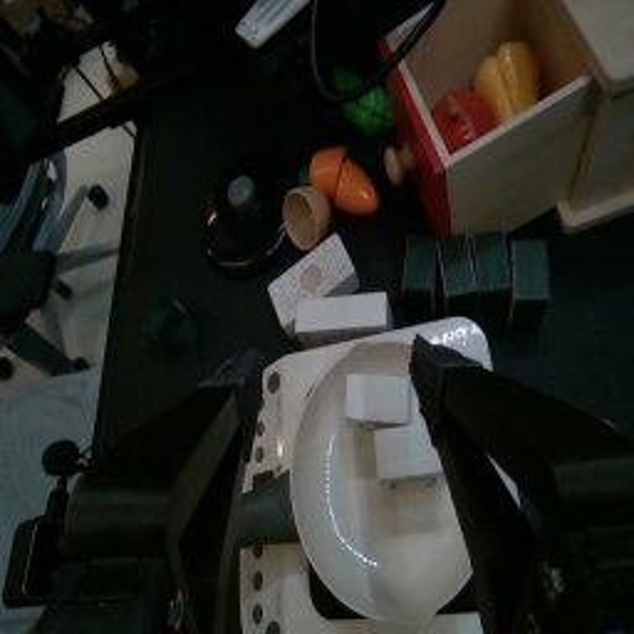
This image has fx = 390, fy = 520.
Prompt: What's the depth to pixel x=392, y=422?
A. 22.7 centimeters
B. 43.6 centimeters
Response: A

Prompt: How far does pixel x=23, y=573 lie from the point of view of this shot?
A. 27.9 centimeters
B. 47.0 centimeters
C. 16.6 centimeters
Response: A

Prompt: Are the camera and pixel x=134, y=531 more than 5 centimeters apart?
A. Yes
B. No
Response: A

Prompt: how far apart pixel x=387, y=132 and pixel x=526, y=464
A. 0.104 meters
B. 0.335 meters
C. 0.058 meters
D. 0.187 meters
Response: B

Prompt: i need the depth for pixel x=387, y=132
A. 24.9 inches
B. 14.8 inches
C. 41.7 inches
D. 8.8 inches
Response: B

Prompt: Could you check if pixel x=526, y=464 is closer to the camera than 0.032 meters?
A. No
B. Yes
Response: A

